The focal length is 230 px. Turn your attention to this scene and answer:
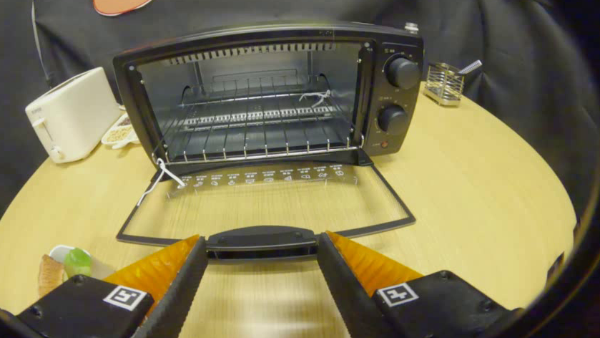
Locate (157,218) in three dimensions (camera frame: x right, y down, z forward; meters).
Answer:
(-0.160, 0.070, 0.224)

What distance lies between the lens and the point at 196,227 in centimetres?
22.3

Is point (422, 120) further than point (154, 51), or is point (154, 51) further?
point (422, 120)

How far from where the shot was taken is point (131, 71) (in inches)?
6.57

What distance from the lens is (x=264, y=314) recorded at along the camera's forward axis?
155 millimetres

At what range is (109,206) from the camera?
22.3 centimetres

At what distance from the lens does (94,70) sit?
28.3 centimetres

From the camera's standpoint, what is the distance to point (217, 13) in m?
0.492

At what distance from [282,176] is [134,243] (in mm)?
205

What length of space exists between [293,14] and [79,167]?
719mm

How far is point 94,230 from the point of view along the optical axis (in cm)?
18.7

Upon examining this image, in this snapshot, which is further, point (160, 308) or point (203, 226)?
point (203, 226)

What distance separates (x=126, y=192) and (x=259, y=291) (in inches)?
9.08

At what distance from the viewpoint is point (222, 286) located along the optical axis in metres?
0.173

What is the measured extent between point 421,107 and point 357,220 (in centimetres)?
37.8

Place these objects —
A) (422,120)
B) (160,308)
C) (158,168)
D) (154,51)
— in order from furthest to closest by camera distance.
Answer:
(422,120) → (158,168) → (154,51) → (160,308)

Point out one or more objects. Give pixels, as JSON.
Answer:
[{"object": "toaster oven", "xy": [270, 95]}, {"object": "wooden table", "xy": [478, 195]}, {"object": "glass door", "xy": [267, 203]}]

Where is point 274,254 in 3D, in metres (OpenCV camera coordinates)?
(-0.016, 0.068, 0.149)
